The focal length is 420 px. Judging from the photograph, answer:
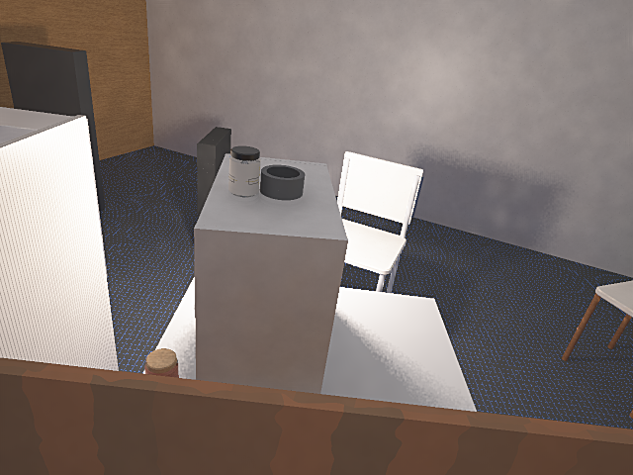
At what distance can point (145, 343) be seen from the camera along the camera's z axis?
1.968 meters

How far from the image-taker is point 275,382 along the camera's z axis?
0.952 meters

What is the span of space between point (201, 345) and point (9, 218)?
0.523m

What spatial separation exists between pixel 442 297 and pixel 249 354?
6.488 feet

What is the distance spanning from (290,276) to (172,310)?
62.53 inches

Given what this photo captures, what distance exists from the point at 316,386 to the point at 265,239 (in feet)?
1.319

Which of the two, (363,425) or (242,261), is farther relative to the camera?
(242,261)

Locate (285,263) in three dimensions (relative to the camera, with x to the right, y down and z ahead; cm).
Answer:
(-6.0, 5.1, 80.5)

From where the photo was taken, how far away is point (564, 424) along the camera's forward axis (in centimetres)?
45.0

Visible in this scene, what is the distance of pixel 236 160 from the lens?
2.864ft

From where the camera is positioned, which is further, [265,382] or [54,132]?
[54,132]

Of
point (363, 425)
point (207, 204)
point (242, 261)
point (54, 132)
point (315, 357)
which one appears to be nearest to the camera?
point (363, 425)

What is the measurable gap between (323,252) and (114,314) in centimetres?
172.5

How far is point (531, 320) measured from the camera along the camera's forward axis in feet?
8.334

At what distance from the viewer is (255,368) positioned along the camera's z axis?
92.8 centimetres

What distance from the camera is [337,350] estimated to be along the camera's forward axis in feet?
3.738

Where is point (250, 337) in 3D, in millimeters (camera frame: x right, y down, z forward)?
(-140, 214, 885)

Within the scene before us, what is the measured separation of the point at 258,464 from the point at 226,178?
0.678 meters

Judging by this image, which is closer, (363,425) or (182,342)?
(363,425)

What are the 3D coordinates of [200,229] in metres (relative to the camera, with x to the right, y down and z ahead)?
(-0.212, -0.015, 0.758)

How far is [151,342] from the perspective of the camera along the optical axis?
197.9cm

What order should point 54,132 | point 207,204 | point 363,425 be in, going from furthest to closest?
point 54,132, point 207,204, point 363,425

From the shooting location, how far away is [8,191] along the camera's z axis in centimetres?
92.0
